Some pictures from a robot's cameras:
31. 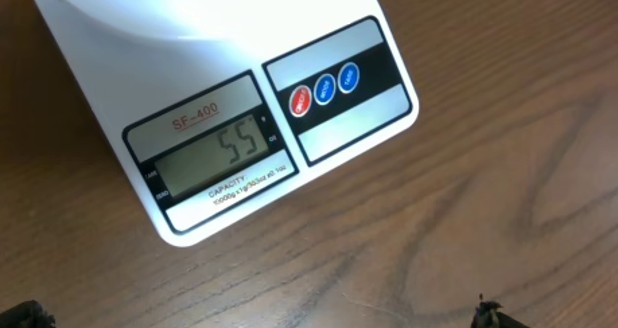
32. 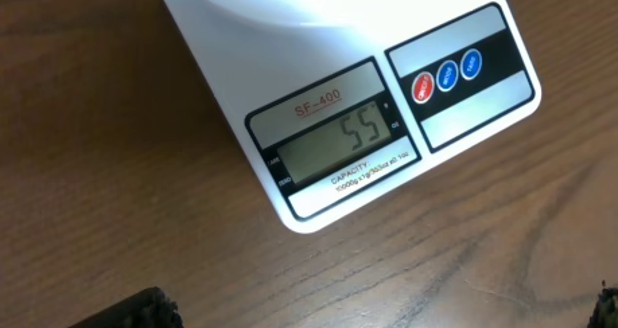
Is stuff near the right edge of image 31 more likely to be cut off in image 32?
yes

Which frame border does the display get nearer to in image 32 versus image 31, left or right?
right

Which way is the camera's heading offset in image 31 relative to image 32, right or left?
right

